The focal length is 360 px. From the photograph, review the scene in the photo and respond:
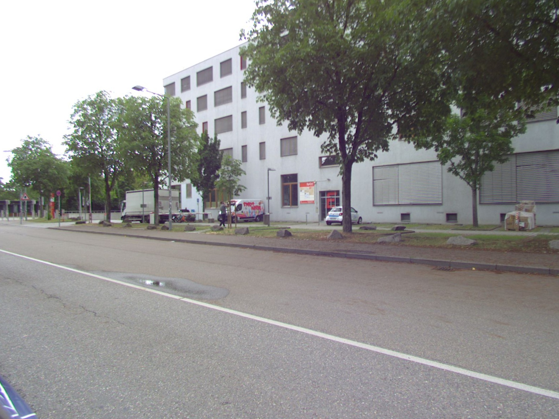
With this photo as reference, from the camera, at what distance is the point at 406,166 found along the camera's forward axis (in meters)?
29.5

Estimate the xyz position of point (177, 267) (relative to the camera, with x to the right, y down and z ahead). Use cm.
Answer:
(-274, 152, 955)

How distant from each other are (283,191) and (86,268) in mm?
29793

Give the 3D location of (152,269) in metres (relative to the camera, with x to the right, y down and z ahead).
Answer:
(-3.32, 1.53, 9.29)

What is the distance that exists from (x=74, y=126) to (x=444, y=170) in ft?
101

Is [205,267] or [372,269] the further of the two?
[205,267]

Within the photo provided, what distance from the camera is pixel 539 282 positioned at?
6794mm

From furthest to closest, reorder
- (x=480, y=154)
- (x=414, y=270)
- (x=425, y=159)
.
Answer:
(x=425, y=159) > (x=480, y=154) > (x=414, y=270)

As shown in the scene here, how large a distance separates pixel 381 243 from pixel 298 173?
2429 centimetres

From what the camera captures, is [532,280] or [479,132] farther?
[479,132]

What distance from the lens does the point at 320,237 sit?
15345 mm

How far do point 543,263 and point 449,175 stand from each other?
20669 millimetres

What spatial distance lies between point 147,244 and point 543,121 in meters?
25.7

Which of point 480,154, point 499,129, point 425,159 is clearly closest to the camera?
point 480,154

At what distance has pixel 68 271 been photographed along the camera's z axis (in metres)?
9.30

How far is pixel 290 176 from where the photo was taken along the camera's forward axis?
39739 mm

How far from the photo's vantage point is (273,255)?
11.6 meters

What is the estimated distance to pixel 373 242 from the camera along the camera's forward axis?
43.2ft

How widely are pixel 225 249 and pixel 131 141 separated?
15.9m

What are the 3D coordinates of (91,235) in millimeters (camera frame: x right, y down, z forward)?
(-11870, 1616, 22518)

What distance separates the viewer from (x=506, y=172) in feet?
81.8

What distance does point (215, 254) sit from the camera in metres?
12.3

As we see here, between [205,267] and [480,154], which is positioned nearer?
[205,267]
